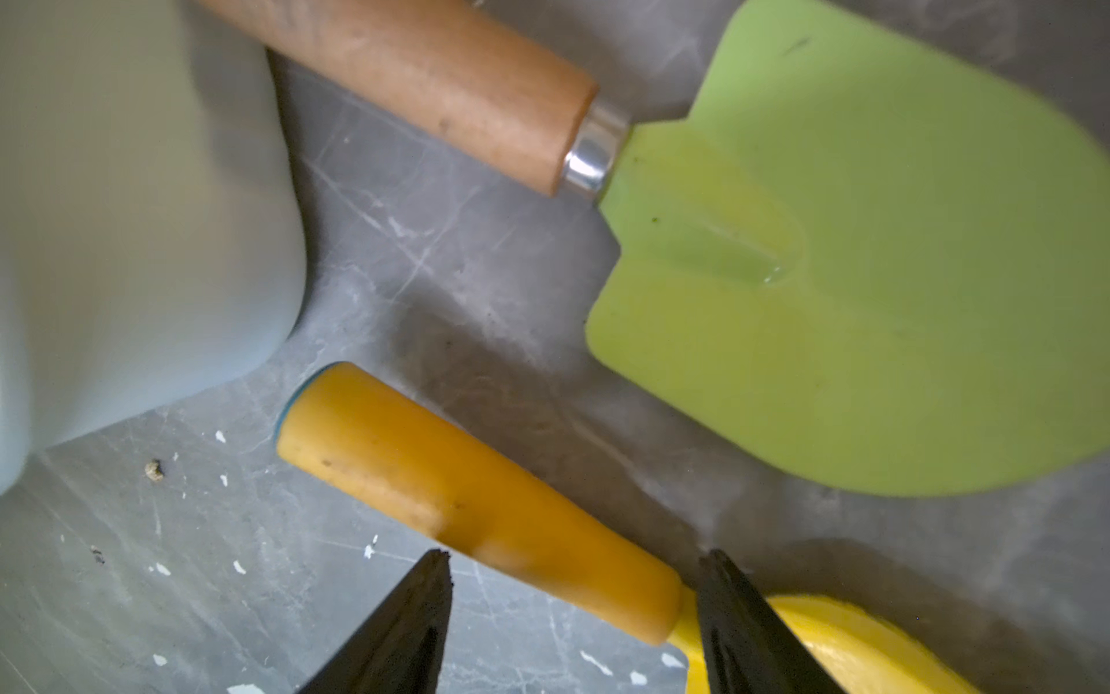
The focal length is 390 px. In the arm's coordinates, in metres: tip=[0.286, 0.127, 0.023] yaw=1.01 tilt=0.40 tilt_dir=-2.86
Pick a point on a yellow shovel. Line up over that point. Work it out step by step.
Yellow shovel: pixel (469, 498)
Going straight down, the gripper lands at: (564, 571)
Error right in the picture ≈ -0.020 m
Error up in the picture ≈ 0.021 m
Picture right, in the arm's axes = (cos(yaw), sin(yaw)) = (cos(1.01), sin(1.01)) = (0.532, 0.847)
Picture up, in the arm's axes = (-sin(yaw), cos(yaw)) = (-0.847, 0.532)
Move = error right × picture right + error up × picture up = -0.020 × (0.532, 0.847) + 0.021 × (-0.847, 0.532) = (-0.028, -0.006) m
New position = tip + move = (0.286, 0.127) + (-0.028, -0.006) = (0.258, 0.121) m
Length of the move = √((-0.028)² + (-0.006)²) = 0.029 m
Already lined up (within 0.02 m)? 0.029 ≥ 0.02, so no
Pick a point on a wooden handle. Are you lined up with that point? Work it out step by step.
Wooden handle: pixel (463, 95)
Going straight down, the gripper lands at: (564, 571)
Error right in the picture ≈ -0.018 m
Error up in the picture ≈ 0.098 m
Picture right, in the arm's axes = (cos(yaw), sin(yaw)) = (cos(1.01), sin(1.01)) = (0.532, 0.847)
Picture up, in the arm's axes = (-sin(yaw), cos(yaw)) = (-0.847, 0.532)
Move = error right × picture right + error up × picture up = -0.018 × (0.532, 0.847) + 0.098 × (-0.847, 0.532) = (-0.093, 0.037) m
New position = tip + move = (0.286, 0.127) + (-0.093, 0.037) = (0.193, 0.164) m
Length of the move = √((-0.093)² + 0.037²) = 0.100 m
Lined up (within 0.02 m)? 0.100 ≥ 0.02, so no
